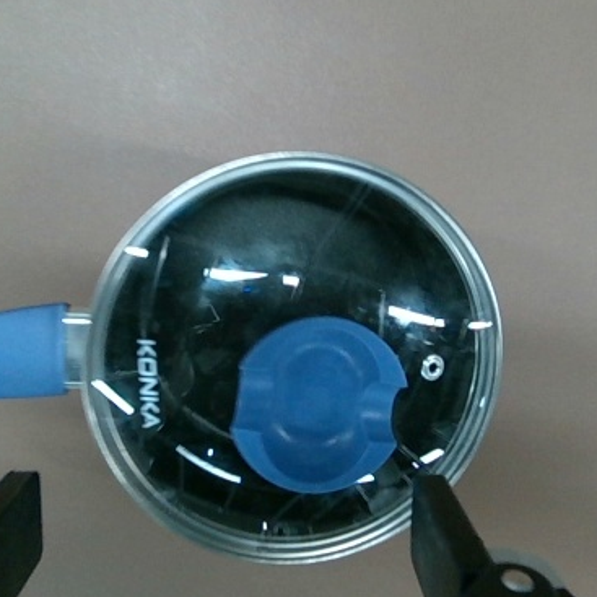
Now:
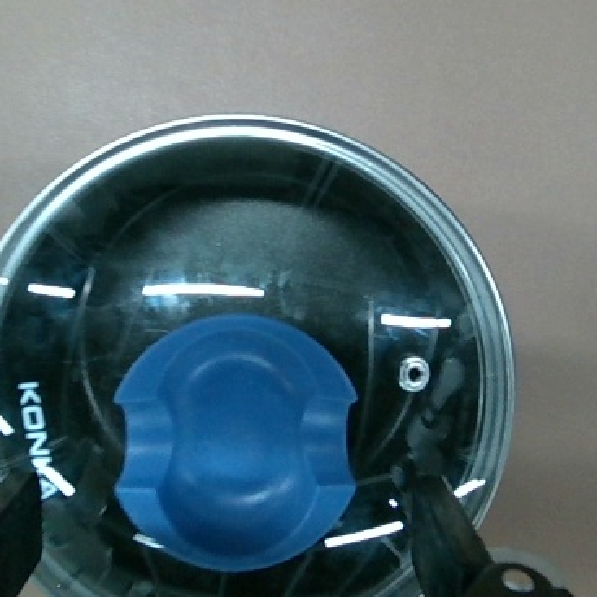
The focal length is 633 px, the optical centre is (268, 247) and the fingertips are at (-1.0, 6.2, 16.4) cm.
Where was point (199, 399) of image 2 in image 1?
[293, 372]
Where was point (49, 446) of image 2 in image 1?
[157, 389]
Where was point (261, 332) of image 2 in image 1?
[345, 330]
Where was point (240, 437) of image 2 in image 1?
[318, 401]
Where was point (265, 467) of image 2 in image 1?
[333, 424]
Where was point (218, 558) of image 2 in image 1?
[297, 483]
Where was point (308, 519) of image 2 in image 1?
[360, 463]
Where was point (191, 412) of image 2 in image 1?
[286, 380]
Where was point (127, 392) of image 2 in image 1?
[250, 363]
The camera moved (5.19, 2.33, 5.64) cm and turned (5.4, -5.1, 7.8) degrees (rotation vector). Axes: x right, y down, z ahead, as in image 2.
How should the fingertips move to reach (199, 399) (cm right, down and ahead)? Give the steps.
Same point in image 1: (293, 372)
Lens distortion: small
With the camera's turn undone = (293, 372) rotated by (-5.4, 5.1, -7.8) degrees = (372, 428)
Shift in x = 372 - 199 = 173 px
Pixels from centre = 372 - 268 = 104 px
Depth = (focal length × move right - pixels from centre × move ahead) / shift = (633 × 5.19 - 104 × 5.64) / 173 = (3285.27 - 586.56) / 173 = 2698.71 / 173 = 15.6 cm
Right of the camera = (x - centre x) × depth / focal length = (199 - 268) × 15.6 / 633 = -1.7 cm
Down from the camera = (y - centre y) × depth / focal length = (399 - 247) × 15.6 / 633 = 3.7 cm
Offset = (right, down, depth) - fingertips = (-1.7, 3.7, 15.6) - (-1.0, 6.2, 16.4) = (-0.7, -2.5, -0.8) cm
Between the fingers? no
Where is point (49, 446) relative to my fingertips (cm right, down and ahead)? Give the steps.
Same point in image 1: (157, 389)
Lens distortion: small
With the camera's turn undone = (157, 389) rotated by (-5.4, 5.1, -7.8) degrees = (237, 462)
Shift in x = 237 - 49 = 188 px
Pixels from centre = 237 - 268 = -31 px
Depth = (focal length × move right - pixels from centre × move ahead) / shift = (633 × 5.19 - (-31) × 5.64) / 188 = (3285.27 - (-174.84)) / 188 = 3460.11 / 188 = 18.4 cm
Right of the camera = (x - centre x) × depth / focal length = (49 - 268) × 18.4 / 633 = -6.4 cm
Down from the camera = (y - centre y) × depth / focal length = (446 - 247) × 18.4 / 633 = 5.8 cm
Offset = (right, down, depth) - fingertips = (-6.4, 5.8, 18.4) - (-1.0, 6.2, 16.4) = (-5.4, -0.4, 2.0) cm
Between the fingers? no
